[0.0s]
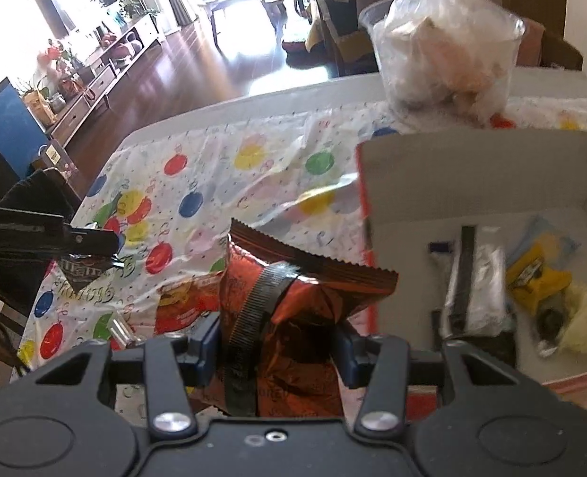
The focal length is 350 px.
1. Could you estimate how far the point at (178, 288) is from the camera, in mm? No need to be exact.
about 338 mm
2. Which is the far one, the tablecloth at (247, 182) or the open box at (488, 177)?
the tablecloth
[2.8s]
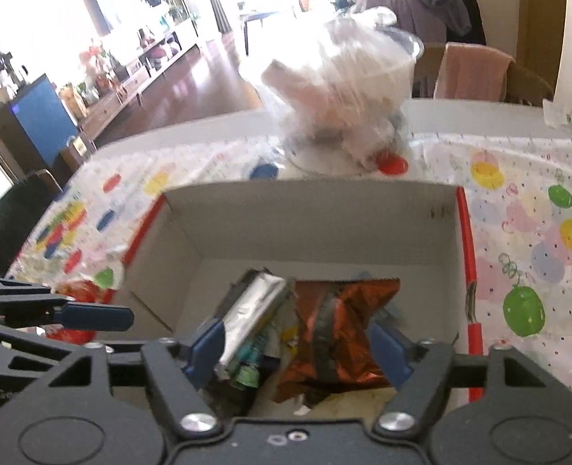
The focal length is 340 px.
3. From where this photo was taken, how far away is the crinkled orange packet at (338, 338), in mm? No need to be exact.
about 206 mm
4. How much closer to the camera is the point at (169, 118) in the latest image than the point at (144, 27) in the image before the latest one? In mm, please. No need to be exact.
650 mm
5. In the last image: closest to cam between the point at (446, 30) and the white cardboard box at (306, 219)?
the white cardboard box at (306, 219)
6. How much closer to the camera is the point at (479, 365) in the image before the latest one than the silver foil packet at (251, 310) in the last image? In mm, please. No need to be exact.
202 mm
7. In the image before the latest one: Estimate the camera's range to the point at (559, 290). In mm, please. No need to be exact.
about 249 mm
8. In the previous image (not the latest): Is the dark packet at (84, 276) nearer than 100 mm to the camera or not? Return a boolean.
false
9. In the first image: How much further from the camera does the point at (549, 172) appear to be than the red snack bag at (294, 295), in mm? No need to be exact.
about 174 mm
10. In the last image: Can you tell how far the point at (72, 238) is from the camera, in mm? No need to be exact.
about 511 mm
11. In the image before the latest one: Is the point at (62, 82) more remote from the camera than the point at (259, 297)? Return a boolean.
true
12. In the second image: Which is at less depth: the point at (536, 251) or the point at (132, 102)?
the point at (536, 251)
